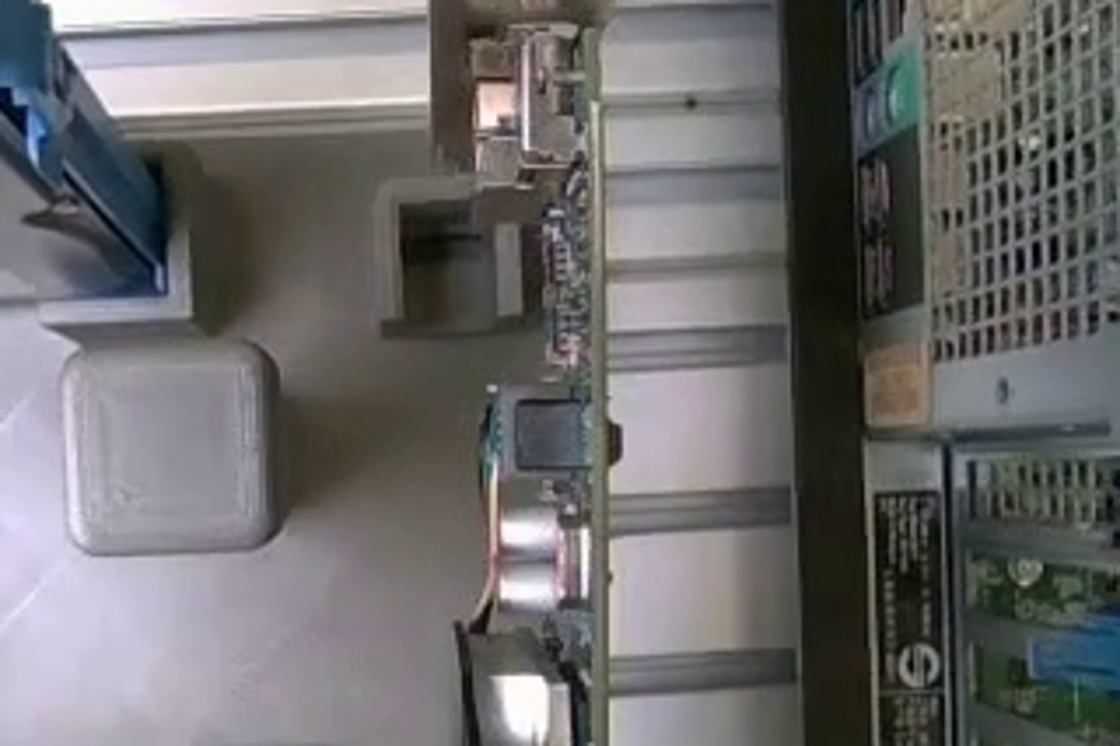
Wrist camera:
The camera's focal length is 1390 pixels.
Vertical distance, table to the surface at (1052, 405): 110 mm
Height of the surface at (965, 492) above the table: 26 mm
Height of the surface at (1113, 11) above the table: 133 mm
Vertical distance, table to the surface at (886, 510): 20 mm
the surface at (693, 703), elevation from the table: 0 mm
